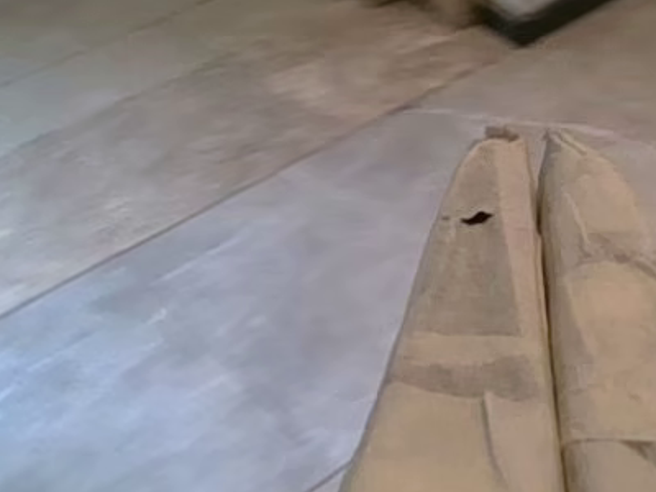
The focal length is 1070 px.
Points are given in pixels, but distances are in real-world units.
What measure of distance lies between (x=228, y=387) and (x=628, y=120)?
598mm

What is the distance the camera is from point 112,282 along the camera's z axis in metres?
1.120

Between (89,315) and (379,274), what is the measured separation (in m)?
0.291

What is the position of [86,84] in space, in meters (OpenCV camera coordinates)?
(-0.304, -0.205, 1.390)

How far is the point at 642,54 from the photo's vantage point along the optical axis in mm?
1376

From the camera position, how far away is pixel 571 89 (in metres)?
1.328

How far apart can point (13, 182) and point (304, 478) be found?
538 mm

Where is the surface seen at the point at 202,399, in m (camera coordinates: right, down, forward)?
(-0.113, 0.141, 0.998)

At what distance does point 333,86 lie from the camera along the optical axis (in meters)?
1.353

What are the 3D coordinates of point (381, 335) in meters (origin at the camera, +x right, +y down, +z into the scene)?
(0.053, 0.087, 1.038)

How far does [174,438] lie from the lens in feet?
3.178

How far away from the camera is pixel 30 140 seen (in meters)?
1.307

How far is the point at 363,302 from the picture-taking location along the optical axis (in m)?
1.073

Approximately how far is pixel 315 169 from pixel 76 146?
0.947 ft

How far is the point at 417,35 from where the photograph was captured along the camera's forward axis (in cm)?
143.5

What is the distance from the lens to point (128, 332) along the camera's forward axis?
1.068 meters
